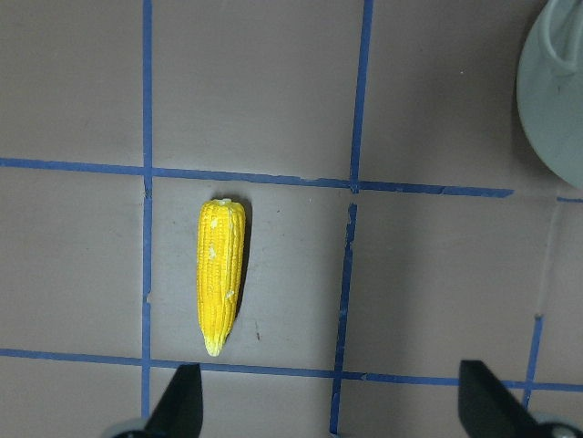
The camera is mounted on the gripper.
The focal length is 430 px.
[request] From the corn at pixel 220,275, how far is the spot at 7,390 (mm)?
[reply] 327 millimetres.
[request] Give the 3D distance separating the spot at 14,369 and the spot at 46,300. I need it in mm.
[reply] 100 millimetres.
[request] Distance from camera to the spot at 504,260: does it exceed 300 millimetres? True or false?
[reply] True.
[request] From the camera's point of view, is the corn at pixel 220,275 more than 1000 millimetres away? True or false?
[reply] False.
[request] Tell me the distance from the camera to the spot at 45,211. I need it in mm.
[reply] 486 millimetres.
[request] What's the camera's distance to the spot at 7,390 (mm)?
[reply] 525 millimetres.
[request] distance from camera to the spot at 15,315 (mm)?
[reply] 508 millimetres.
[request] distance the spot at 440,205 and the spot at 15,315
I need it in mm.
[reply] 516 millimetres.
